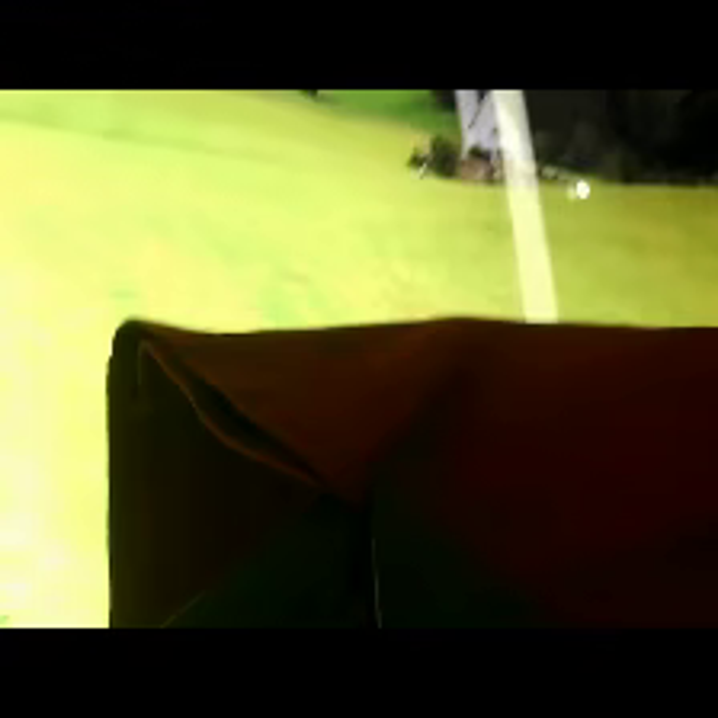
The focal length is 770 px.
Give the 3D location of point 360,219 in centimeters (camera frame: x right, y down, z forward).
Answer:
(1.2, -7.3, 36.9)

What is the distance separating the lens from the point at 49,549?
275 mm

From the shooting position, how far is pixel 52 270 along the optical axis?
0.299 metres

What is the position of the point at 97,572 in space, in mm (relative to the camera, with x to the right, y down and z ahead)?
(-86, 73, 278)

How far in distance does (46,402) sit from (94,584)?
69mm

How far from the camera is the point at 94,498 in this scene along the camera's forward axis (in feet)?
0.934

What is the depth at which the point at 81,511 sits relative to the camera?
0.924 ft

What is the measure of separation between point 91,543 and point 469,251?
9.08 inches

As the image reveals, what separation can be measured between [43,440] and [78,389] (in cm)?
2.3

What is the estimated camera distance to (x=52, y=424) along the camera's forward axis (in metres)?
0.285

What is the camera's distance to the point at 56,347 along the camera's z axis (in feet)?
0.960

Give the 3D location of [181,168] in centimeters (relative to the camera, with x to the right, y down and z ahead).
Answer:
(-6.7, -8.8, 33.4)

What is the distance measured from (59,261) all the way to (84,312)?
0.023 metres

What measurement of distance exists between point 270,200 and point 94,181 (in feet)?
0.255

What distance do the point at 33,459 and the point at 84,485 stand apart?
20 millimetres

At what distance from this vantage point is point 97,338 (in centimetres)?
30.0

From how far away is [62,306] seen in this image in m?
0.297

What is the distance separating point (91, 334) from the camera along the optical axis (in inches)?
11.79
